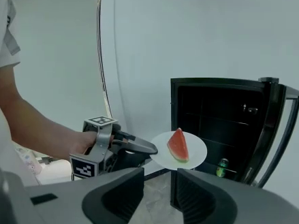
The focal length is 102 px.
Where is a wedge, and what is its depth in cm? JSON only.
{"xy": [178, 146], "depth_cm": 22.7}
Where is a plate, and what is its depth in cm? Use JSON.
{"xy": [194, 152], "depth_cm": 23.6}
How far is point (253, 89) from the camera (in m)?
0.26
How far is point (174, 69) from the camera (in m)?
0.82
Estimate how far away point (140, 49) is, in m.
0.67
